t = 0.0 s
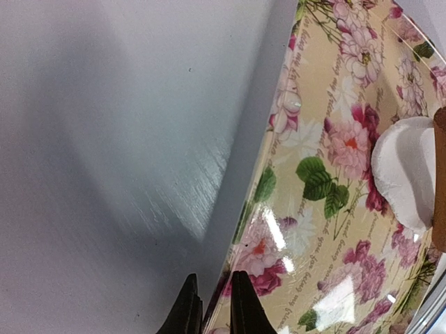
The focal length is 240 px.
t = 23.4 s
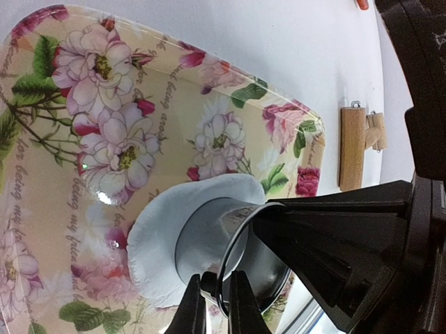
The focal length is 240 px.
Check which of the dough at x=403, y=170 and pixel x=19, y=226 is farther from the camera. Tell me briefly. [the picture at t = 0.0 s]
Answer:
That would be the dough at x=403, y=170.
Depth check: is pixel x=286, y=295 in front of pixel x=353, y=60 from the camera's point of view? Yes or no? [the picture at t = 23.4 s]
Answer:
yes
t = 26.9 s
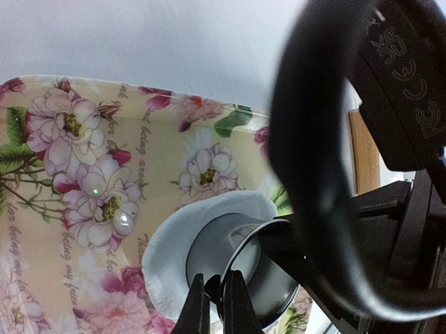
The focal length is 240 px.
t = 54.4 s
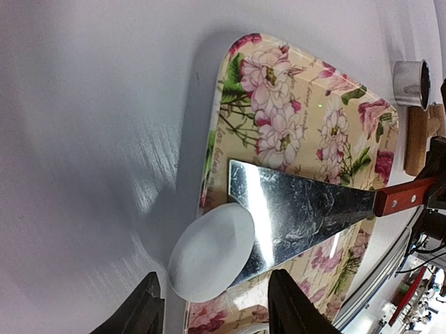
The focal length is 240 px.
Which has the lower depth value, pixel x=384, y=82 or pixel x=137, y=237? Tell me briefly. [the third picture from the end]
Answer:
Pixel x=137, y=237 is nearer the lens.
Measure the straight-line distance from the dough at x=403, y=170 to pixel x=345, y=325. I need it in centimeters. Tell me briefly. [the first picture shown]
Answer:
The distance is about 11.5 cm.
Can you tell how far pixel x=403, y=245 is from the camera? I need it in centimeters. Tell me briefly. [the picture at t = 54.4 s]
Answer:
It's 36.0 cm away.
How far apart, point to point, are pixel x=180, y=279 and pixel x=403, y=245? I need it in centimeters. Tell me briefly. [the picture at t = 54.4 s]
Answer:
The distance is about 48.9 cm.
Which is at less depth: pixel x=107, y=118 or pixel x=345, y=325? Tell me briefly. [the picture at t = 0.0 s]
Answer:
Pixel x=107, y=118, by the look of it.
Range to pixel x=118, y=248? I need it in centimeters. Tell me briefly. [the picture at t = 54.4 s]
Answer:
I'd say 10.1 cm.
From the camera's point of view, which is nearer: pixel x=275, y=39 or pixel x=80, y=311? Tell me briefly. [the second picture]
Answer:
Pixel x=80, y=311 is the nearer one.
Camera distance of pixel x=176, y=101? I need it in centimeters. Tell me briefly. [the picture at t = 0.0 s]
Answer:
It's about 9.3 cm away.
